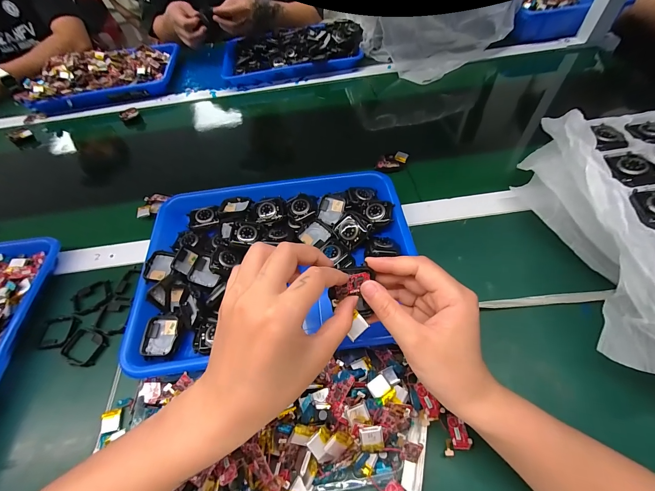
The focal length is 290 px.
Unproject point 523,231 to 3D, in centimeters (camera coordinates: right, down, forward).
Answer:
(24.9, -1.8, 37.2)

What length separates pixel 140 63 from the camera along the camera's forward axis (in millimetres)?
731

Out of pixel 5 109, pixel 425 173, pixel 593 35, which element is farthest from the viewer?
pixel 425 173

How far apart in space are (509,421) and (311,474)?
0.161m

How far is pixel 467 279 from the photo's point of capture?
0.355 m

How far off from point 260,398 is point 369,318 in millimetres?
106

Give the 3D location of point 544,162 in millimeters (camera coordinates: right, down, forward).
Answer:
(275, -106, 371)

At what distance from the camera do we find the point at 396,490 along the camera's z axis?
23.8 cm

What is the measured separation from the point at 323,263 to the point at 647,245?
283mm

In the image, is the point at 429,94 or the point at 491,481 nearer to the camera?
the point at 491,481

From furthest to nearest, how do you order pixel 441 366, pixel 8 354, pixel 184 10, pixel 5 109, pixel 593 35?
pixel 5 109
pixel 184 10
pixel 593 35
pixel 8 354
pixel 441 366

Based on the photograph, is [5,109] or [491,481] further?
[5,109]

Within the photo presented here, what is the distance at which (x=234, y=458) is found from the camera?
251mm

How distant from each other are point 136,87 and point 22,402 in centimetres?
68.0

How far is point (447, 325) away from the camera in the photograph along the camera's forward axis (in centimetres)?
20.8

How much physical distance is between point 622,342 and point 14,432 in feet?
2.040

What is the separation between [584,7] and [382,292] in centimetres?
85.5

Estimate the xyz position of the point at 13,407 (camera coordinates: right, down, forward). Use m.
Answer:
(-0.348, 0.180, 0.324)

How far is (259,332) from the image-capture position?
0.168 m

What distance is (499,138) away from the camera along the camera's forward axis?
1652 mm

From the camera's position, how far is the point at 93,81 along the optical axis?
71.0 cm

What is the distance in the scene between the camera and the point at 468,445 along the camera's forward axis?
253mm

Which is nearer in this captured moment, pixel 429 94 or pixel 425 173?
pixel 429 94
